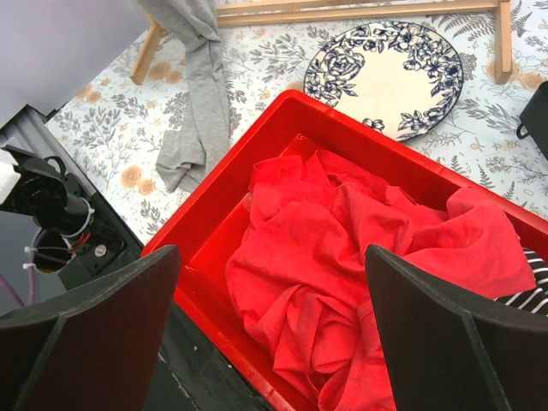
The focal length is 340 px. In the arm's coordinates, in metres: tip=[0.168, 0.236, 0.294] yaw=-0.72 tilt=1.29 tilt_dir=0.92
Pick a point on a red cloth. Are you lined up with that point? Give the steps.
Red cloth: pixel (300, 294)
Where the gripper would land, going straight down: (323, 306)
Error right in the picture ≈ -0.025 m
Error up in the picture ≈ 0.014 m
Picture right, in the arm's axes = (cos(yaw), sin(yaw)) = (cos(-0.72), sin(-0.72)) = (0.752, -0.659)
Picture up, in the arm's axes = (-sin(yaw), cos(yaw)) = (0.659, 0.752)
Move = error right × picture right + error up × picture up = -0.025 × (0.752, -0.659) + 0.014 × (0.659, 0.752) = (-0.010, 0.027) m
New position = tip + move = (0.168, 0.236) + (-0.010, 0.027) = (0.158, 0.263) m
Length of the move = √((-0.010)² + 0.027²) = 0.029 m
Lined up (within 0.02 m)? 0.029 ≥ 0.02, so no
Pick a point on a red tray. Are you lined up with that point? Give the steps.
Red tray: pixel (206, 229)
Where the gripper would land, going straight down: (323, 306)
Error right in the picture ≈ -0.159 m
Error up in the picture ≈ 0.115 m
Picture right, in the arm's axes = (cos(yaw), sin(yaw)) = (cos(-0.72), sin(-0.72)) = (0.752, -0.659)
Picture up, in the arm's axes = (-sin(yaw), cos(yaw)) = (0.659, 0.752)
Move = error right × picture right + error up × picture up = -0.159 × (0.752, -0.659) + 0.115 × (0.659, 0.752) = (-0.044, 0.191) m
New position = tip + move = (0.168, 0.236) + (-0.044, 0.191) = (0.124, 0.427) m
Length of the move = √((-0.044)² + 0.191²) = 0.196 m
Lined up (within 0.02 m)? 0.196 ≥ 0.02, so no
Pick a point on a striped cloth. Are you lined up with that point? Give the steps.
Striped cloth: pixel (533, 301)
Where the gripper would land, going straight down: (323, 306)
Error right in the picture ≈ 0.171 m
Error up in the picture ≈ -0.003 m
Picture right, in the arm's axes = (cos(yaw), sin(yaw)) = (cos(-0.72), sin(-0.72)) = (0.752, -0.659)
Picture up, in the arm's axes = (-sin(yaw), cos(yaw)) = (0.659, 0.752)
Move = error right × picture right + error up × picture up = 0.171 × (0.752, -0.659) + (-0.003) × (0.659, 0.752) = (0.127, -0.115) m
New position = tip + move = (0.168, 0.236) + (0.127, -0.115) = (0.295, 0.121) m
Length of the move = √(0.127² + (-0.115)²) = 0.171 m
Lined up (within 0.02 m)? 0.171 ≥ 0.02, so no
